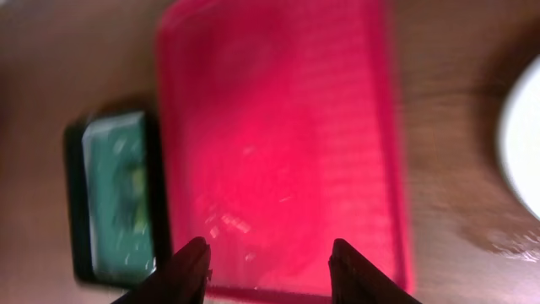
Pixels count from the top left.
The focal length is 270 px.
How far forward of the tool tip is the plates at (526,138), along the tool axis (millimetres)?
I'd say 151 mm.
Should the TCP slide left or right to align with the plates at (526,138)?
right
